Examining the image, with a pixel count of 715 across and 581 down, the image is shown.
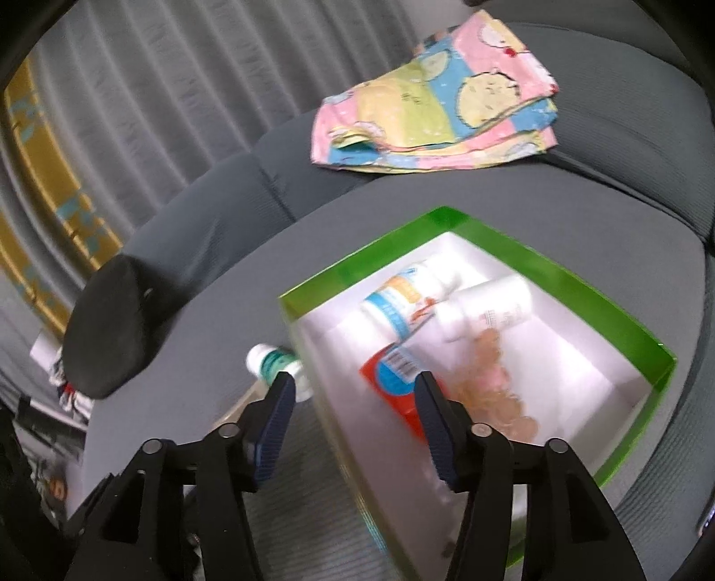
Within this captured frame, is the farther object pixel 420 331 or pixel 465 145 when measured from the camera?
pixel 465 145

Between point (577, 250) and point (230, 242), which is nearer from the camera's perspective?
point (577, 250)

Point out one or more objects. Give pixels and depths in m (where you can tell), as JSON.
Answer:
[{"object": "white bottle", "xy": [487, 308], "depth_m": 0.199}, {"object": "clear pink blister strip", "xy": [496, 389]}, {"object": "green box", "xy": [577, 295], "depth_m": 0.155}, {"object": "red carton", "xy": [398, 385], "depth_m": 0.170}, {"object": "blue-and-orange labelled bottle", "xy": [398, 299], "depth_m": 0.229}]

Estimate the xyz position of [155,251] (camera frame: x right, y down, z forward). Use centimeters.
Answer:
(-46.1, -12.9, 50.9)

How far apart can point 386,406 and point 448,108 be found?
2.019ft

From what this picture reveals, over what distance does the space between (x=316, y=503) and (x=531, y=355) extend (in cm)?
20.9

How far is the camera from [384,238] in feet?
0.859

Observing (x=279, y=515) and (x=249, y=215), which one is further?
(x=249, y=215)

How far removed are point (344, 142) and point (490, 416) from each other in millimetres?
542

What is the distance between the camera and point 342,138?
0.488m

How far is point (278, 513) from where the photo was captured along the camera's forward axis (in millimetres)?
172

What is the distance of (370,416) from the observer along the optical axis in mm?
212

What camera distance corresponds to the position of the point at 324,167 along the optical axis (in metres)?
0.543

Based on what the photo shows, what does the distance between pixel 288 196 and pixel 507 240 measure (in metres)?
0.492

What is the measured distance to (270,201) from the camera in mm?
565

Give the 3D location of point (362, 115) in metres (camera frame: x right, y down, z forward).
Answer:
(0.016, -0.428, 0.510)

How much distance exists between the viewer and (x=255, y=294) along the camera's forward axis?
1.444 feet

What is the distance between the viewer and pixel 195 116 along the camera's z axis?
2.206 ft
